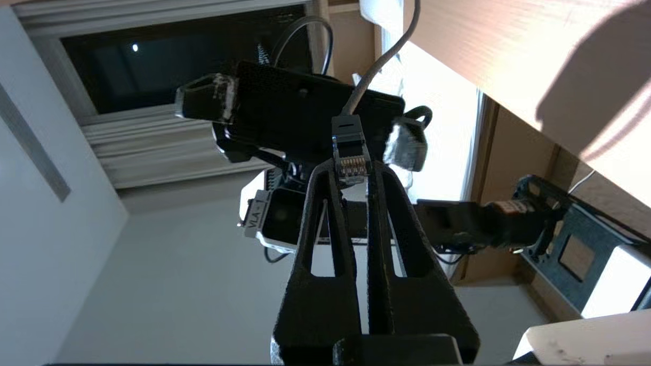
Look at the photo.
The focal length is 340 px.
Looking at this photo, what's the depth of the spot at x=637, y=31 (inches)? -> approximately 13.2 inches
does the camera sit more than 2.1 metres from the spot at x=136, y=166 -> yes
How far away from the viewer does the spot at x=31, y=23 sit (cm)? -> approximately 222.2 centimetres
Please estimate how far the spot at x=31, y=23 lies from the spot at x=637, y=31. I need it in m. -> approximately 3.055 metres
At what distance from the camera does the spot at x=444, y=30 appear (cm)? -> approximately 77.3 centimetres
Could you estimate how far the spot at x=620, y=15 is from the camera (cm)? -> approximately 35.1 centimetres
